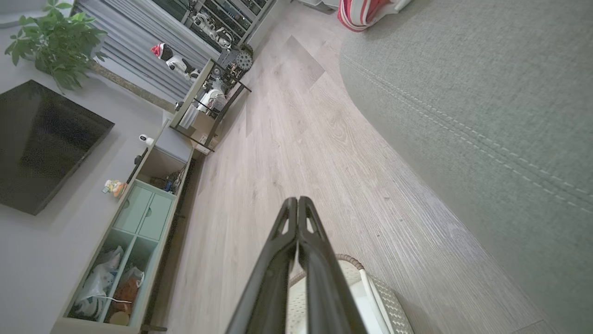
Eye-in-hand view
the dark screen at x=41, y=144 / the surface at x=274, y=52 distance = 7.1 feet.
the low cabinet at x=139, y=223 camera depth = 5.1 feet.
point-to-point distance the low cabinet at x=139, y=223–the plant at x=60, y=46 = 8.8 feet.
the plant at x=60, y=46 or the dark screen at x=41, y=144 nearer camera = The dark screen.
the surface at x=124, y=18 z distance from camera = 9.9 feet.
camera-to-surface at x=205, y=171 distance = 7.4 feet.
